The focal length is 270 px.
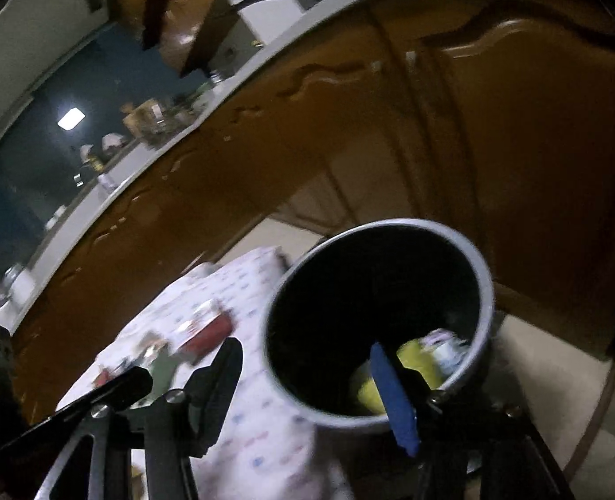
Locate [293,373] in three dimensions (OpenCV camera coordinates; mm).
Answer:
(-12, 107, 220)

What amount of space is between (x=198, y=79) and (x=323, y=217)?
5.796ft

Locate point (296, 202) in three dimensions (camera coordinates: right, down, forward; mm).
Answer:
(-46, -205, 1180)

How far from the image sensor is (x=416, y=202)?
0.59m

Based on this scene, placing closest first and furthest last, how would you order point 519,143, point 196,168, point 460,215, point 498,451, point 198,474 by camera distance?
point 498,451 < point 198,474 < point 519,143 < point 460,215 < point 196,168

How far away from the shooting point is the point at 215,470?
17.8 centimetres

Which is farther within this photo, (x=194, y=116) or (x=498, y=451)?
(x=194, y=116)

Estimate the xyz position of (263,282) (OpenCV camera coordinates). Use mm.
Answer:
(-59, 43, 360)

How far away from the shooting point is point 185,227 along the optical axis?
1519 mm

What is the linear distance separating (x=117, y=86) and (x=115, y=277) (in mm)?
1570

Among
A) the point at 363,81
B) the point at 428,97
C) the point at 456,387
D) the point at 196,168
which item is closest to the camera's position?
the point at 456,387

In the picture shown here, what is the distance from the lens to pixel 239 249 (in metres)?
1.65

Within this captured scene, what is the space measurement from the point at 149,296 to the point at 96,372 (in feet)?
3.74

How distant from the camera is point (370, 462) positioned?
0.565 feet

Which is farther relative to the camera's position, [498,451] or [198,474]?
[198,474]

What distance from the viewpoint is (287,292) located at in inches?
11.08

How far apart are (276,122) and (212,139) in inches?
29.72

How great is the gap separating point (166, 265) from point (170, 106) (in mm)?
1131

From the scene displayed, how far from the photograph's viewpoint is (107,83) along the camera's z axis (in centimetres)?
146.5

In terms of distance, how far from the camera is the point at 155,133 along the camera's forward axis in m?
1.58

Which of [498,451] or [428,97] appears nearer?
[498,451]

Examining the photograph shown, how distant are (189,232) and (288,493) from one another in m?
1.59

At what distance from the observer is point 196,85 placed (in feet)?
5.97
